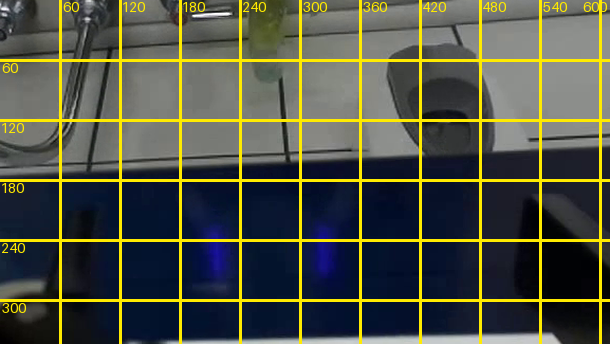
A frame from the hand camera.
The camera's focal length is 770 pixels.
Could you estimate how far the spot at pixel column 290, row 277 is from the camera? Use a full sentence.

In camera coordinates, the spot at pixel column 290, row 277 has a depth of 243 mm.

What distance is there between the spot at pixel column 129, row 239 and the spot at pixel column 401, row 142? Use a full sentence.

The real-world distance between the spot at pixel column 129, row 239 and the spot at pixel column 401, row 142 is approximately 508 mm.

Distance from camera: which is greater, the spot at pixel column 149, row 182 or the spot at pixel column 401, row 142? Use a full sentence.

Comparing the spot at pixel column 401, row 142 and the spot at pixel column 149, row 182, the more distant object is the spot at pixel column 401, row 142.

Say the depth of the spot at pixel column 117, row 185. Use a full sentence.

In this image, the depth of the spot at pixel column 117, row 185 is roughly 271 mm.

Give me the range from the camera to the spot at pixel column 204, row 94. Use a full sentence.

The spot at pixel column 204, row 94 is at a depth of 859 mm.

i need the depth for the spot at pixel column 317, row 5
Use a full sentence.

Relative to the camera, the spot at pixel column 317, row 5 sits at a depth of 898 mm.

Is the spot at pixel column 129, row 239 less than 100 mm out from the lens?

No

